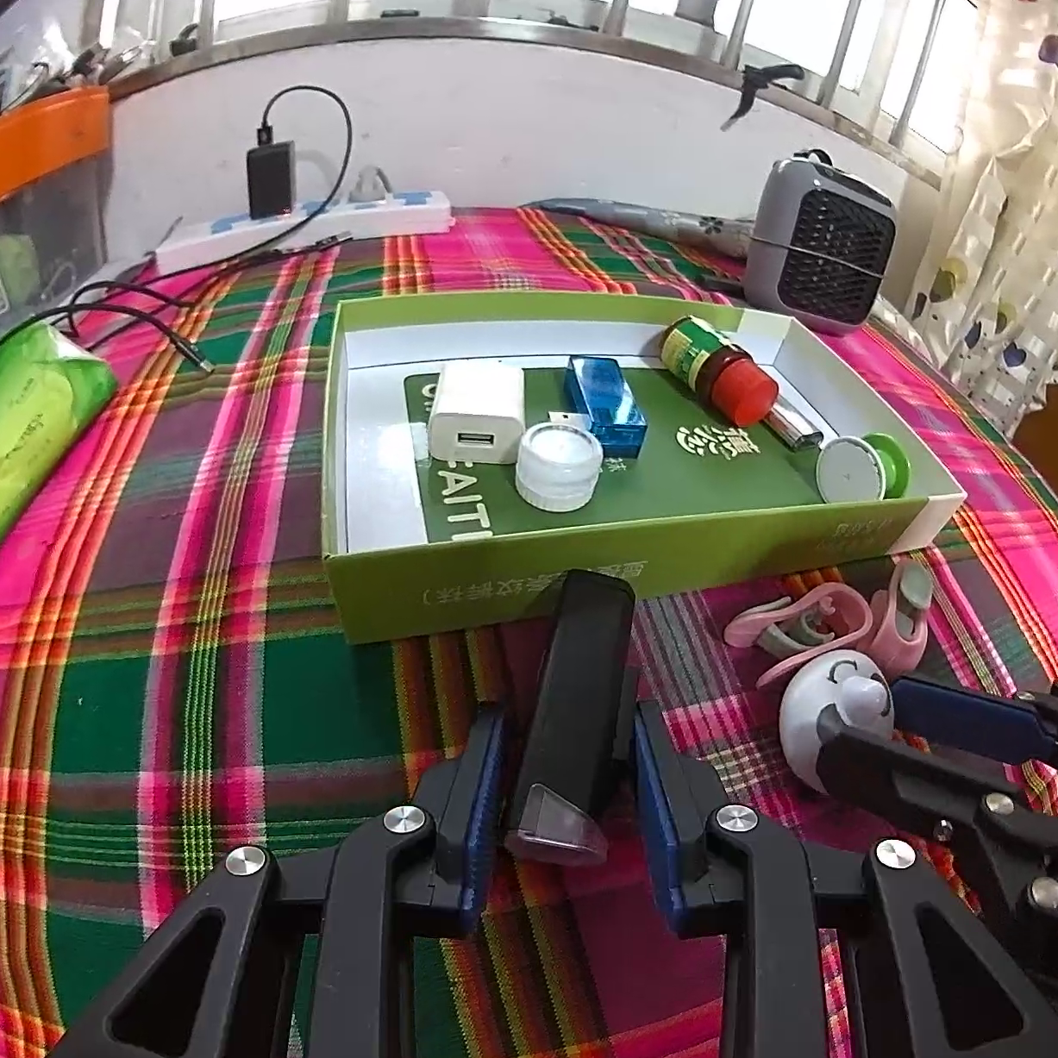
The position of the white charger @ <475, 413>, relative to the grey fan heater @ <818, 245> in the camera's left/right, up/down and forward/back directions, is 8.2 inches to the left, 7.1 inches down and 4.7 inches back.
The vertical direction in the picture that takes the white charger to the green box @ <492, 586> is down.
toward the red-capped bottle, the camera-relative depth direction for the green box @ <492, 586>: farther
